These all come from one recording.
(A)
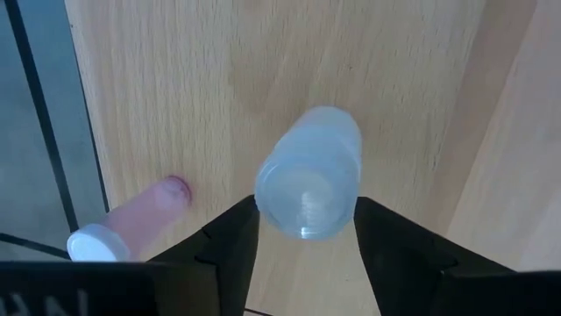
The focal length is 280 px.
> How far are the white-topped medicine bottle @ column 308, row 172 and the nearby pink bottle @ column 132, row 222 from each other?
Estimated: 97 mm.
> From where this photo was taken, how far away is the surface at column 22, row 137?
Around 1530 mm.
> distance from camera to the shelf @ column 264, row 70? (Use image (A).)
About 136 mm from the camera.
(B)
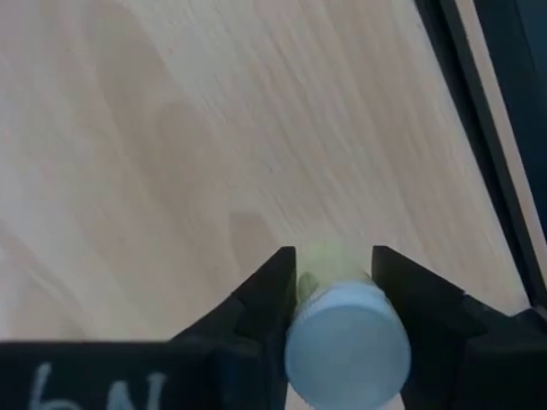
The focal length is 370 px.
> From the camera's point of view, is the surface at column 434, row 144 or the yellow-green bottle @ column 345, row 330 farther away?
I'd go with the surface at column 434, row 144.
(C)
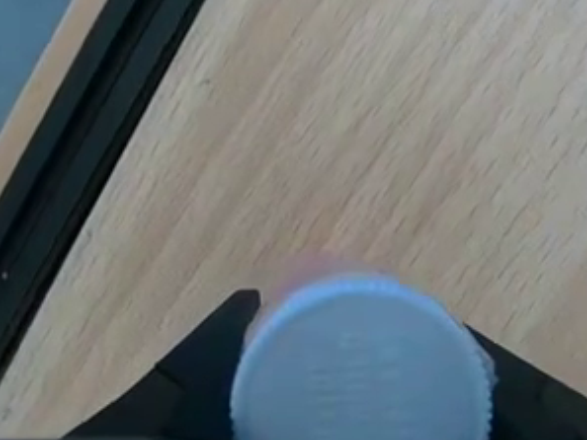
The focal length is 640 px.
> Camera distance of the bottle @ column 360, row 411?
I'd say 64 mm.
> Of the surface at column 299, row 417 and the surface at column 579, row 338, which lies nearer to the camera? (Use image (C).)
The surface at column 299, row 417 is closer.
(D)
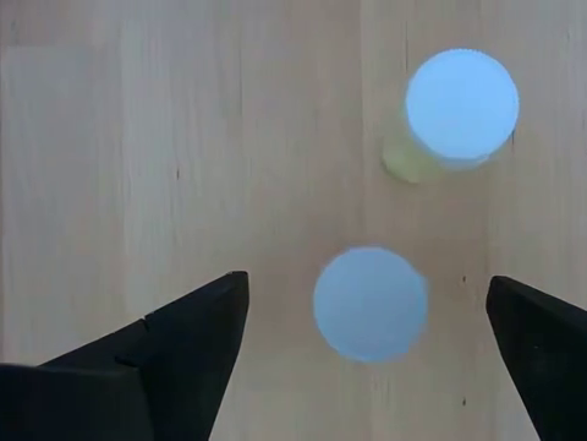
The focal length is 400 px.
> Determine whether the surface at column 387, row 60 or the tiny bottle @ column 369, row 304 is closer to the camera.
That's the tiny bottle @ column 369, row 304.
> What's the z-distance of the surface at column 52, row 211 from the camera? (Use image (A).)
That's 1696 mm.
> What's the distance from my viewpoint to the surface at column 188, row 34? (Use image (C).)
The depth is 134 mm.
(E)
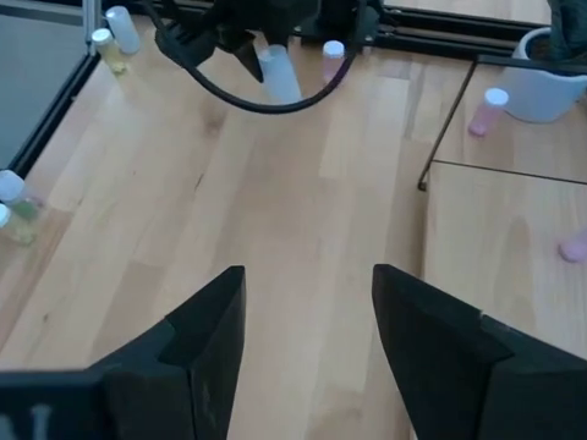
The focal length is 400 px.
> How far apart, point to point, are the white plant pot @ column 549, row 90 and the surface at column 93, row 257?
Roughly 590 mm in a straight line.
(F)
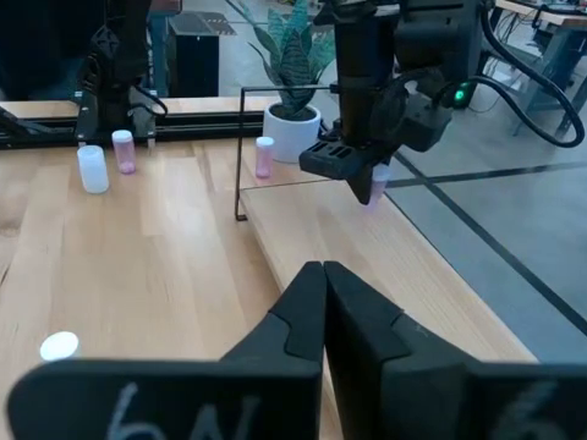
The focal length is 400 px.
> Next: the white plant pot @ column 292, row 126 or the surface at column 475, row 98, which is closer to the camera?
It's the white plant pot @ column 292, row 126.
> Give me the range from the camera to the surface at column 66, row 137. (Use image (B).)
Maybe 150 mm.
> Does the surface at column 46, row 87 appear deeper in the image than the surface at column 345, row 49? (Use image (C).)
yep
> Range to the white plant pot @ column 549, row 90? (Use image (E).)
It's about 491 mm away.
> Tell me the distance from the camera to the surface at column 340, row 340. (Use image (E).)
About 412 mm from the camera.
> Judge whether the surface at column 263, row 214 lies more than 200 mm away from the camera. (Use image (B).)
nope
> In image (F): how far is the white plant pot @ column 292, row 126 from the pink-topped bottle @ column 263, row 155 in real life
approx 78 mm
